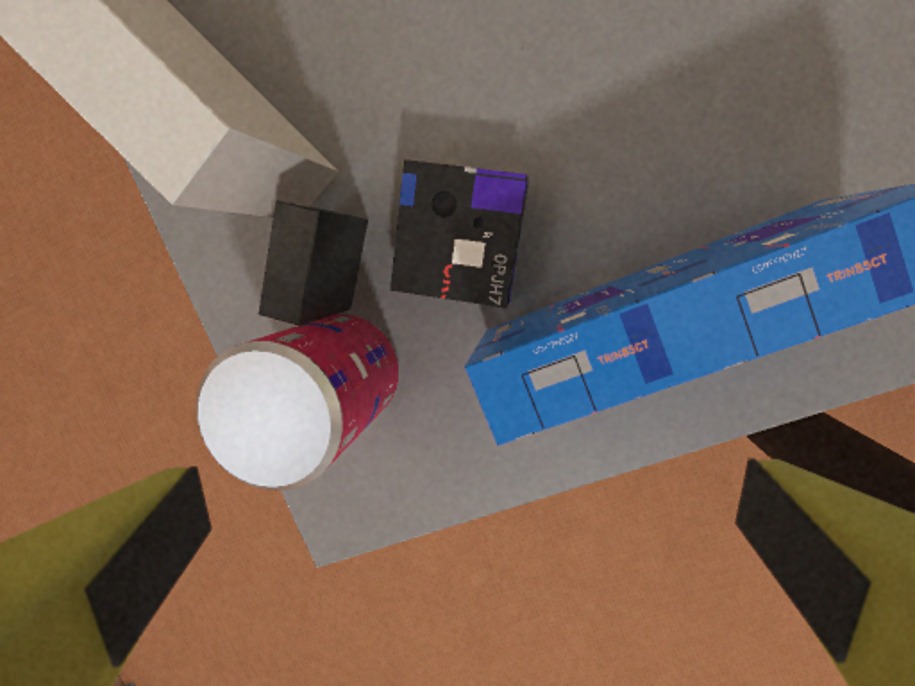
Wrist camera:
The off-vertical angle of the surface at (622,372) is 90 deg.
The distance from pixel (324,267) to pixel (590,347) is 14.8 cm.
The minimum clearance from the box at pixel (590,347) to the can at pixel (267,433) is 6.1 cm.
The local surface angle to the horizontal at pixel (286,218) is 0 deg.
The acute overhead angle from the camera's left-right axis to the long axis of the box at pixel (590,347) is 23 deg.
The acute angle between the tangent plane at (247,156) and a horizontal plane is 90 deg.
